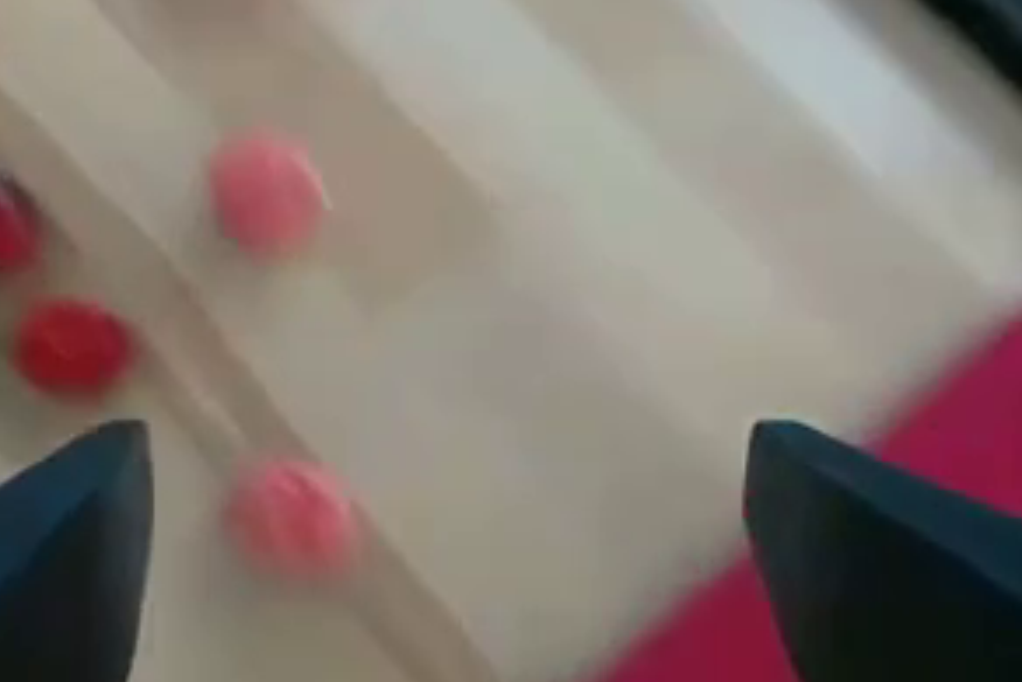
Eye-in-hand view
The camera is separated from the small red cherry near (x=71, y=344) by 252 mm.
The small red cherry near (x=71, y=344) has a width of 25 mm.
